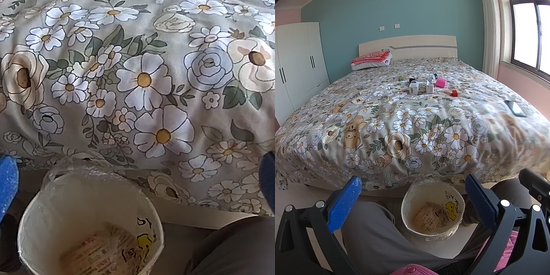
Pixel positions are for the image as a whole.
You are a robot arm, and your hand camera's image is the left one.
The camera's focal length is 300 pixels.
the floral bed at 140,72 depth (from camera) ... 38.2 cm
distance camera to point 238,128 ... 35.7 cm
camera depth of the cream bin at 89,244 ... 74.1 cm
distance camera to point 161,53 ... 38.1 cm
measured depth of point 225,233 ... 38.7 cm
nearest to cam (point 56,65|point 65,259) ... Point 56,65
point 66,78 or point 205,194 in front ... Point 66,78
